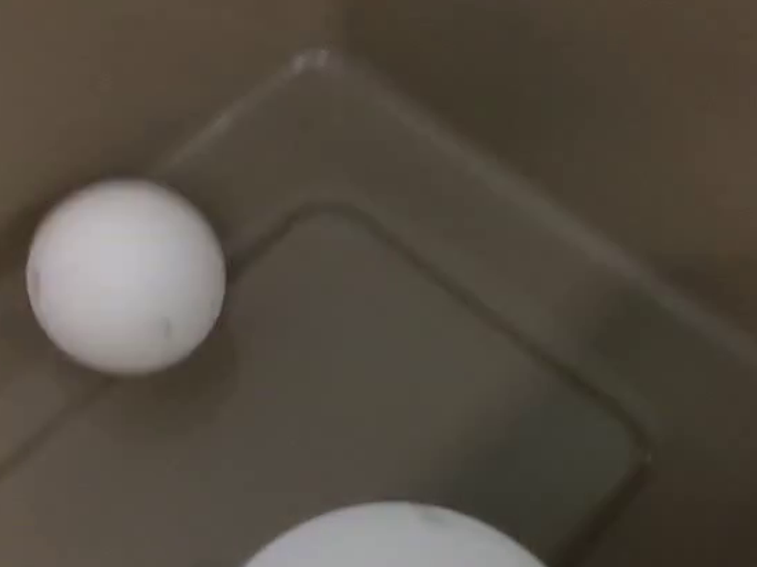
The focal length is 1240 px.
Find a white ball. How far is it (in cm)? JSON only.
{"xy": [123, 252], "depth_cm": 26.1}
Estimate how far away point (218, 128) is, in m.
0.308
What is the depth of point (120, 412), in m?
0.280
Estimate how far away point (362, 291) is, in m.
0.298
